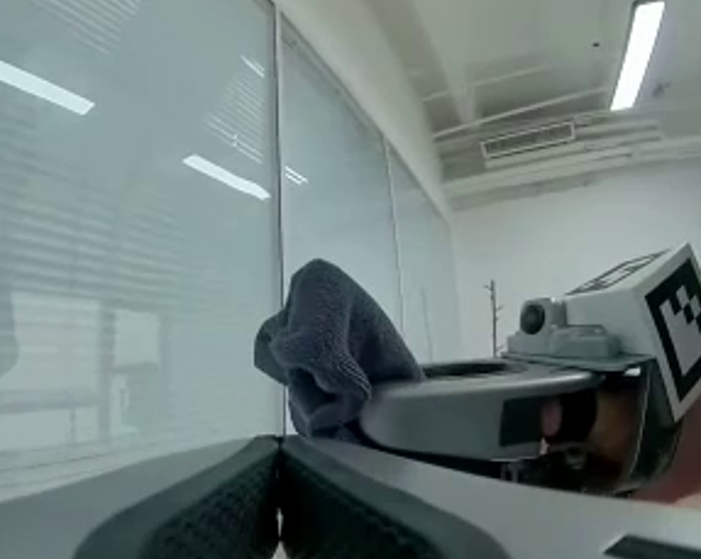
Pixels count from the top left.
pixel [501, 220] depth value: 338.2 cm
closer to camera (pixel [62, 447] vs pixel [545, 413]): pixel [545, 413]
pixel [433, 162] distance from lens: 290.5 cm
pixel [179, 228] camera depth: 62.9 cm
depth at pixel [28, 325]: 36.8 cm
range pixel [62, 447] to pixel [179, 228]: 42.2 cm
